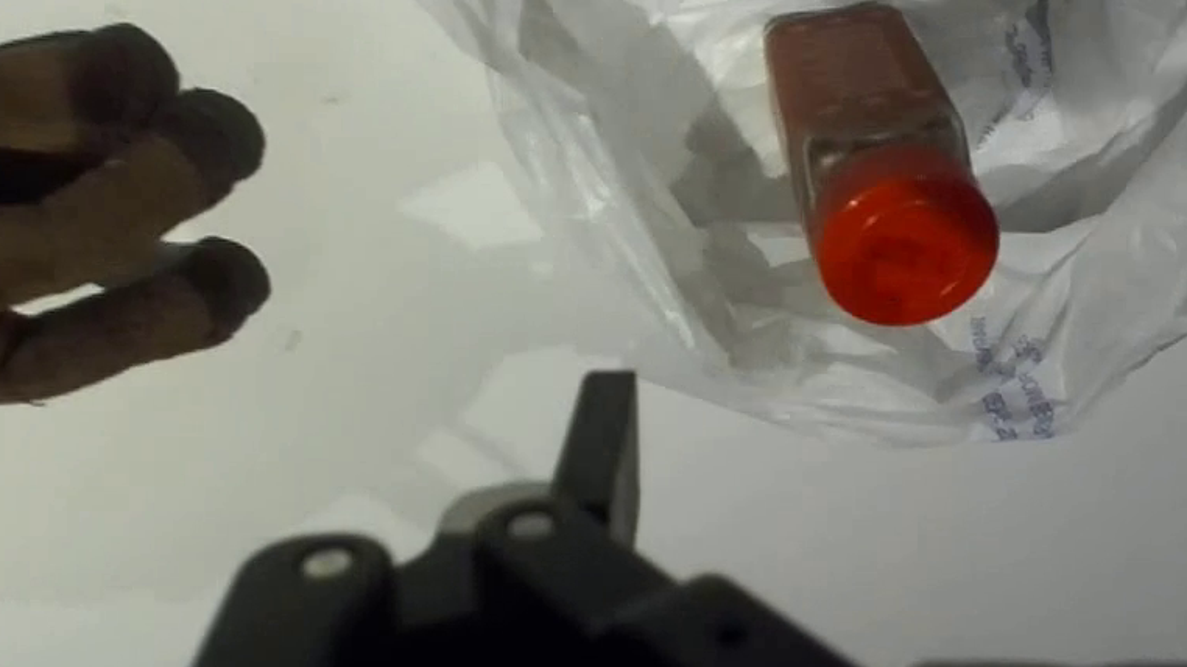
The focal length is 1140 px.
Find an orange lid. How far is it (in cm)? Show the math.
Position in the image: (904, 228)
Endpoints: (875, 148), (933, 321)
Span in pixels = √((933 − 875)² + (321 − 148)²) = 182 px
Physical span ≈ 4.3 cm
Depth = focal length × physical span ÷ span in pixels = 1140 × 4.3 ÷ 182 = 26.9 cm
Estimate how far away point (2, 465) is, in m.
0.42
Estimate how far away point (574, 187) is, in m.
0.31
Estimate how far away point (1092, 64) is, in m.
0.35
